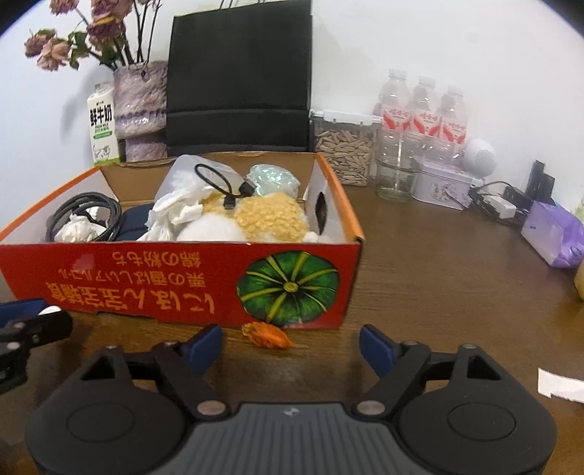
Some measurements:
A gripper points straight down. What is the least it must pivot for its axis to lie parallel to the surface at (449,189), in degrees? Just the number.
6

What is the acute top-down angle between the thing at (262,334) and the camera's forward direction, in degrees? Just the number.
73

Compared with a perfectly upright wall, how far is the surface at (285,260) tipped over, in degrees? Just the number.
1

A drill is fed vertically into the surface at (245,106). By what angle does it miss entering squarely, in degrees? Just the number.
85

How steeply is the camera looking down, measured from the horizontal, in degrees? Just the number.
30

